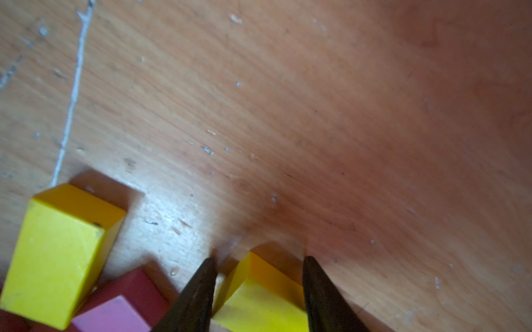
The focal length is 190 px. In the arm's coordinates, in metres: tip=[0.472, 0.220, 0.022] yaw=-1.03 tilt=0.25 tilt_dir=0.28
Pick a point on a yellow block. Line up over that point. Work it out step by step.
Yellow block: pixel (259, 299)
Spot straight below the gripper: (262, 269)
Offset right in the picture ~ -0.002 m
Offset up in the picture ~ -0.005 m
Picture right, in the arm's axes = (cos(yaw), sin(yaw)) = (cos(-1.03), sin(-1.03)) = (0.515, -0.857)
Picture up, in the arm's axes = (-sin(yaw), cos(yaw)) = (0.857, 0.515)
Move = offset right * picture right + offset up * picture up = -0.002 * (0.515, -0.857) + (-0.005) * (0.857, 0.515) = (-0.005, -0.001) m
Target = tip + move = (0.472, 0.220) + (-0.005, -0.001) = (0.467, 0.219) m
Length of the move = sqrt((-0.005)**2 + (-0.001)**2) = 0.005 m
Lined up before the move (within 0.02 m)? 0.005 < 0.02, so yes
